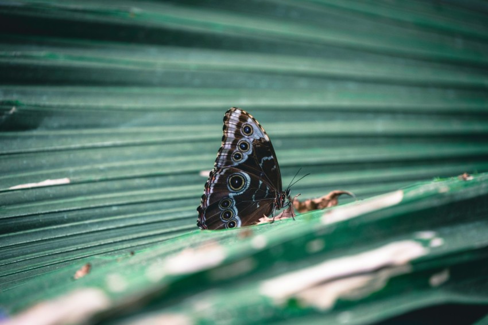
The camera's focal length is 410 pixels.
please estimate depth for the dry debris on leaf at (306, 206)
Answer: 26cm
Q: distance between the dry debris on leaf at (306, 206) and the point at (81, 157)?
Answer: 15cm
Of the point at (100, 247) and the point at (130, 110), which lies nearer to the camera?
Answer: The point at (100, 247)
What is the distance between the camera and the point at (81, 157)?
Answer: 28cm
